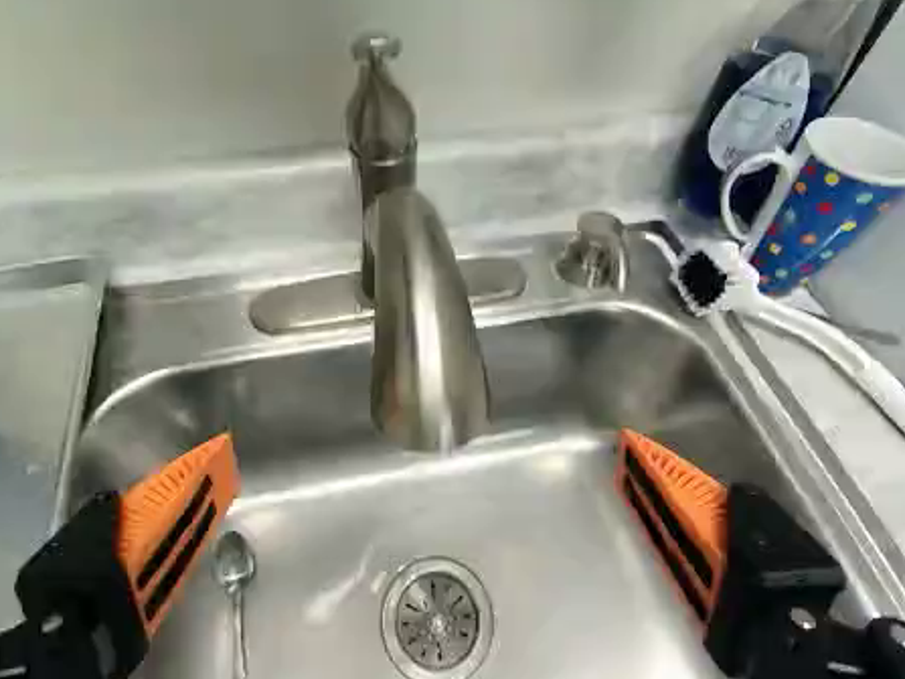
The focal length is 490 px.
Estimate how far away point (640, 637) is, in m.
0.494
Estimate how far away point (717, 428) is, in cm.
44.0
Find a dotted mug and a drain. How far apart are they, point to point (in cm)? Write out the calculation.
Dotted mug: pixel (845, 171), depth ≈ 36.2 cm
Drain: pixel (436, 611), depth ≈ 51.4 cm
Gap across the image ≈ 51.7 cm
Depth gap = 51.4 - 36.2 = 15.2 cm
Straight-line distance = sqrt(gap across the image^2 + depth gap^2) = sqrt(51.7^2 + 15.2^2) = 53.9 cm
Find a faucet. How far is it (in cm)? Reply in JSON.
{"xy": [428, 361], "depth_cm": 19.7}
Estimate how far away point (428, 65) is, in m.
0.409
